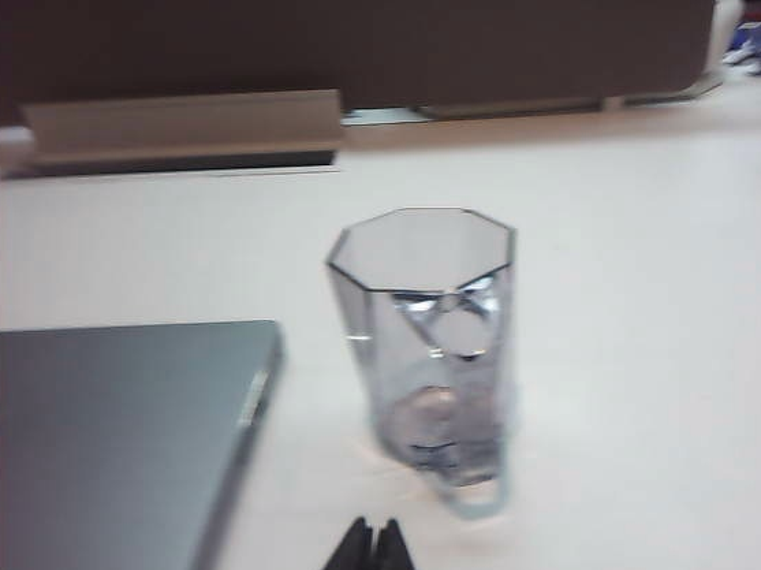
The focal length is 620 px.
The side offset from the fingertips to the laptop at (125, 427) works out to 14 cm left.
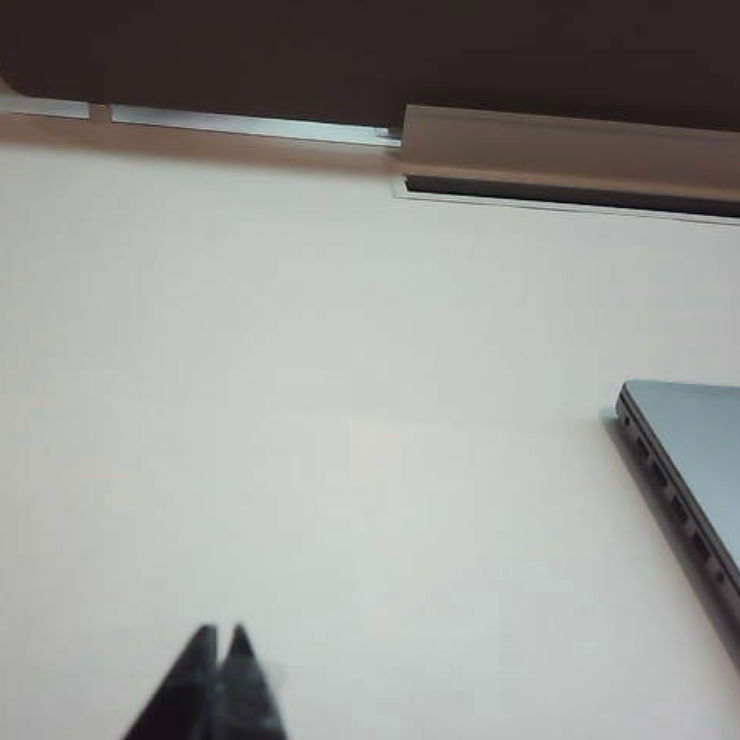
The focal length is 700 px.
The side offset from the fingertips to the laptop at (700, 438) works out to 20 cm right.
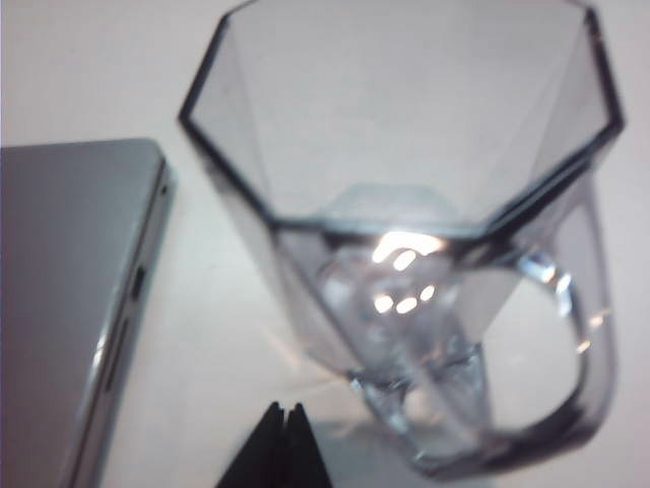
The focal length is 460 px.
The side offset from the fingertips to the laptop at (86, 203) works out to 9 cm left.
